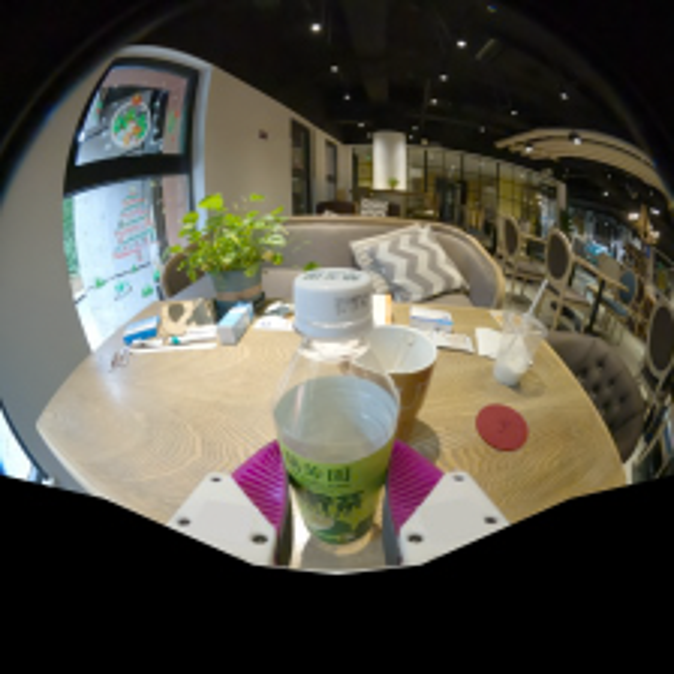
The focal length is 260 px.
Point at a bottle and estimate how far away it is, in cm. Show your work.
Position in the image: (335, 407)
Endpoints: (278, 399), (394, 419)
Size in pixels = sqrt((394 - 278)^2 + (419 - 399)^2) = 118 px
True size ≈ 4.4 cm
Depth = focal length * true size / size in pixels = 260 * 4.4 / 118 = 9.7 cm
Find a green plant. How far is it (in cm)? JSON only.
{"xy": [227, 239], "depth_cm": 50.8}
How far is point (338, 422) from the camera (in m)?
0.090
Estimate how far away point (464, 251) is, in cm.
129.0
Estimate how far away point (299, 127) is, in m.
3.099
